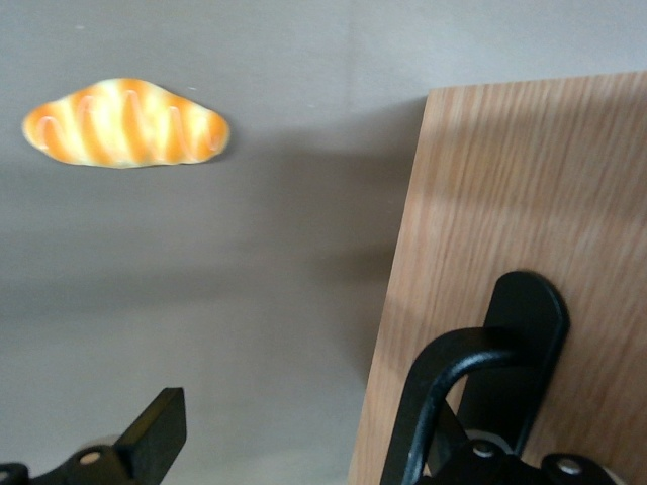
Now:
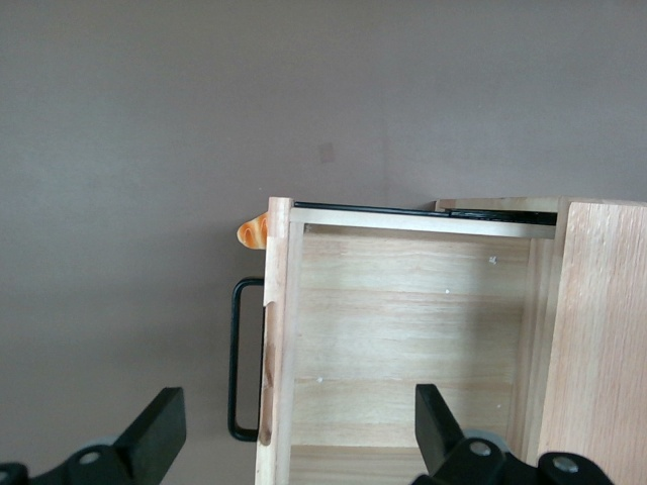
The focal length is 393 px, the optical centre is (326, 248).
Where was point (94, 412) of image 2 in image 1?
out of view
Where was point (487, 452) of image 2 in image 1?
on the gripper
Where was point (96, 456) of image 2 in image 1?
on the gripper
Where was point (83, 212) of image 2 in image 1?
out of view
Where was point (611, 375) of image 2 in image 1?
out of view
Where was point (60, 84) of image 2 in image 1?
out of view
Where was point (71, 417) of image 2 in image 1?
out of view
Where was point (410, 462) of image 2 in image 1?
out of view
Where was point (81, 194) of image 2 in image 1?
out of view
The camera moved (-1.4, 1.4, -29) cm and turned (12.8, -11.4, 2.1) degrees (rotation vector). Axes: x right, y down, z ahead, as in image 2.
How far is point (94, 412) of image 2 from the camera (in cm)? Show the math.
In image 1: out of view, so can't triangulate
Depth ≈ 64.9 cm
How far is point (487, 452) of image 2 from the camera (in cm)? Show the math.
In image 1: it moves with the camera, so can't triangulate
Depth ≈ 9.9 cm
